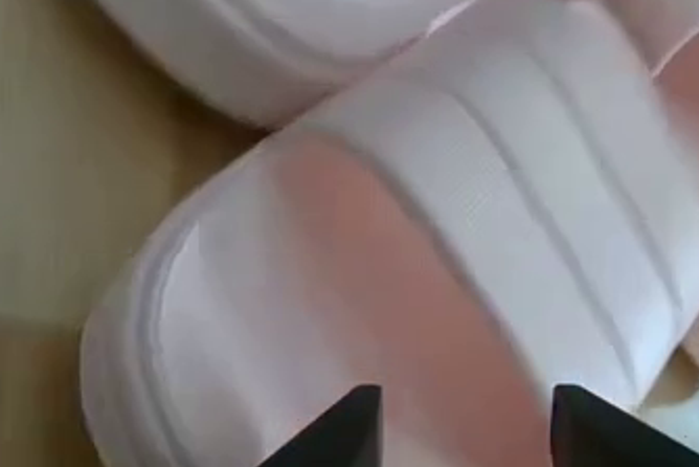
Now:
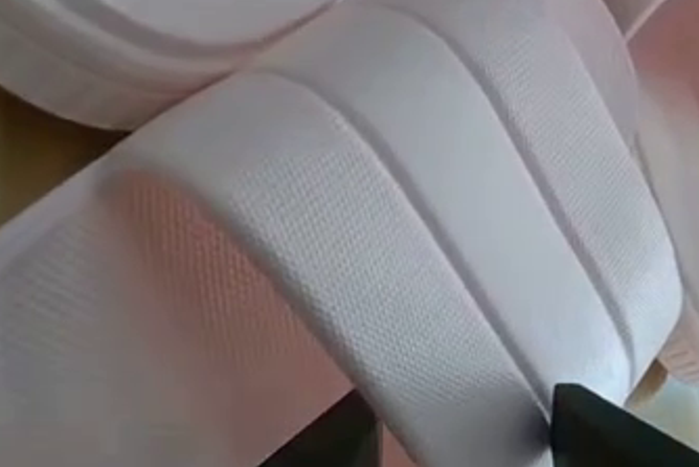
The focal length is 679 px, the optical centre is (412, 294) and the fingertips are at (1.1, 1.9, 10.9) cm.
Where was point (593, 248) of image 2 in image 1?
[646, 211]
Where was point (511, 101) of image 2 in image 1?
[582, 102]
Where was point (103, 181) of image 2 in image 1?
[276, 149]
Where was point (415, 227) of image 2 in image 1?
[516, 193]
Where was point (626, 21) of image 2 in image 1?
[654, 60]
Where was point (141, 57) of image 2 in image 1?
[296, 66]
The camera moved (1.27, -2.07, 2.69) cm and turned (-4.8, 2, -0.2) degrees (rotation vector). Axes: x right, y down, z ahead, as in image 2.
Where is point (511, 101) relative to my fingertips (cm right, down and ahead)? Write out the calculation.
Match in image 1: (582, 102)
Lens distortion: small
Corrected for the turn = (582, 102) rotated by (4.8, -2, 0.2) degrees = (562, 41)
Parallax in y = 41 - 101 = -60 px
Pixels from centre = 41 - 294 = -253 px
Depth = (focal length · move down - pixels from centre · move ahead) / parallax = (679 · (-2.07) - (-253) · 2.69) / (-60) = (-1405.53 - (-680.57)) / (-60) = -724.96 / (-60) = 12.1 cm
Right of the camera = (x - centre x) · depth / focal length = (511 - 412) · 12.1 / 679 = 1.8 cm
Down from the camera = (y - centre y) · depth / focal length = (101 - 294) · 12.1 / 679 = -3.4 cm
Offset = (right, down, depth) - fingertips = (1.8, -3.4, 12.1) - (1.1, 1.9, 10.9) = (0.7, -5.3, 1.2) cm
Is that point where the fingertips would close? no
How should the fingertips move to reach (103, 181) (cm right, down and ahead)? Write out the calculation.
Match in image 1: (276, 149)
Lens distortion: small
Corrected for the turn = (276, 149) rotated by (4.8, -2, 0.2) degrees = (248, 86)
Parallax in x = 248 - 103 = 145 px
Pixels from centre = 248 - 412 = -164 px
Depth = (focal length · move right - pixels from centre · move ahead) / parallax = (679 · 1.27 - (-164) · 2.69) / 145 = (862.33 - (-441.16)) / 145 = 1303.49 / 145 = 9.0 cm
Right of the camera = (x - centre x) · depth / focal length = (103 - 412) · 9.0 / 679 = -4.1 cm
Down from the camera = (y - centre y) · depth / focal length = (181 - 294) · 9.0 / 679 = -1.5 cm
Offset = (right, down, depth) - fingertips = (-4.1, -1.5, 9.0) - (1.1, 1.9, 10.9) = (-5.2, -3.4, -1.9) cm
Is that point where the fingertips would close? no
